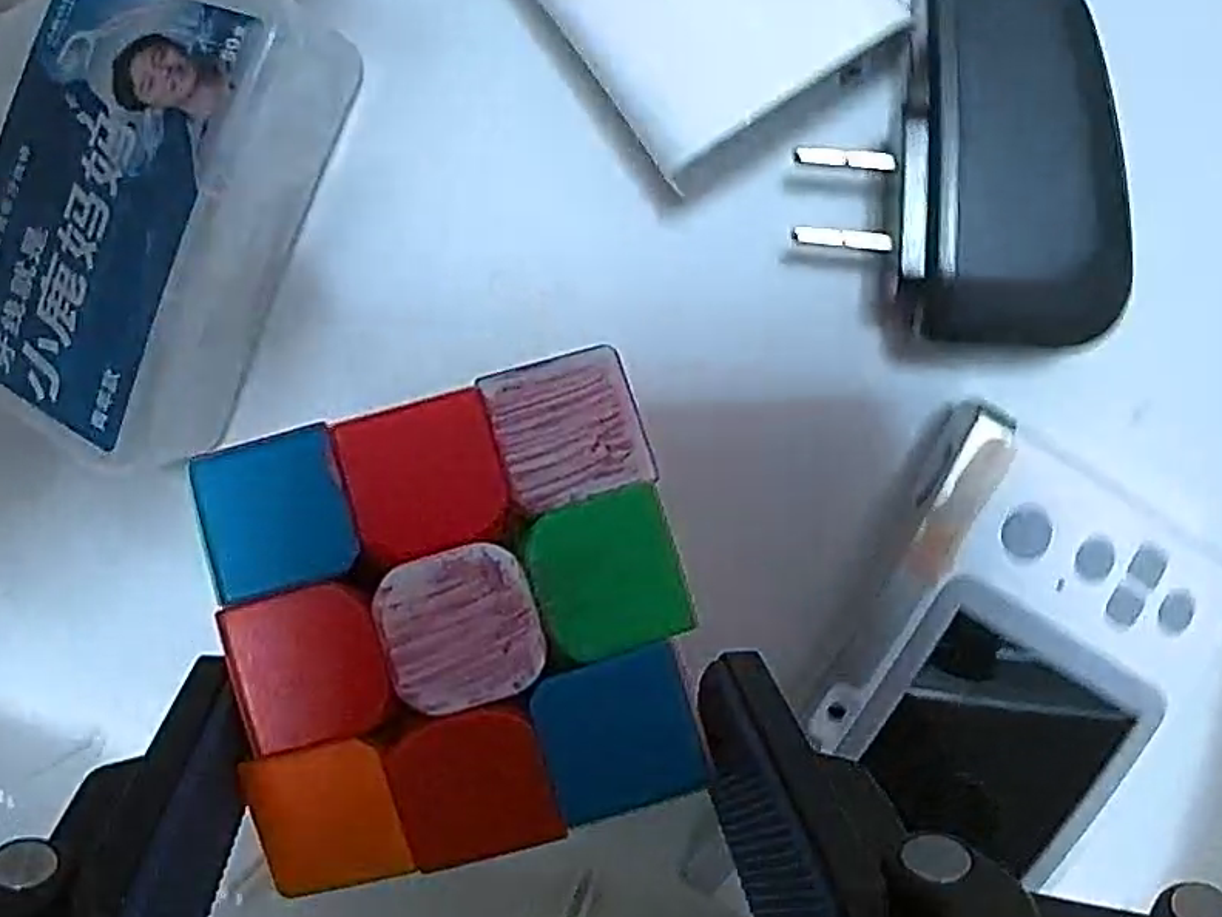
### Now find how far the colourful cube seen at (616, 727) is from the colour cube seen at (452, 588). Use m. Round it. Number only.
0.02

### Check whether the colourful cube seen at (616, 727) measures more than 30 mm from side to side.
no

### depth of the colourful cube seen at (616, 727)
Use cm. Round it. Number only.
10

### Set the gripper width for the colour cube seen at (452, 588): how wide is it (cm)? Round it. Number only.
5

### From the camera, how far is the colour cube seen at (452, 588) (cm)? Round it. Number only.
10

